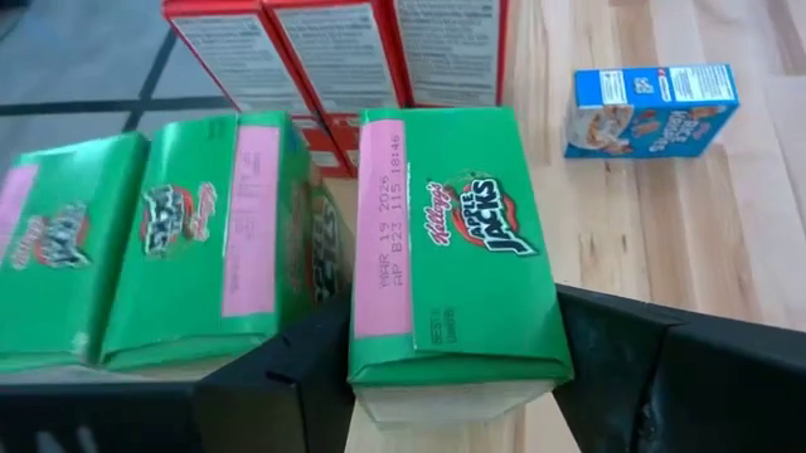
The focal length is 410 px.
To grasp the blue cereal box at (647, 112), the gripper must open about 8.1 cm.
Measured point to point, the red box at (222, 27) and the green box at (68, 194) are 8.7 cm apart.
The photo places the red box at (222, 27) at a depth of 15.9 cm.
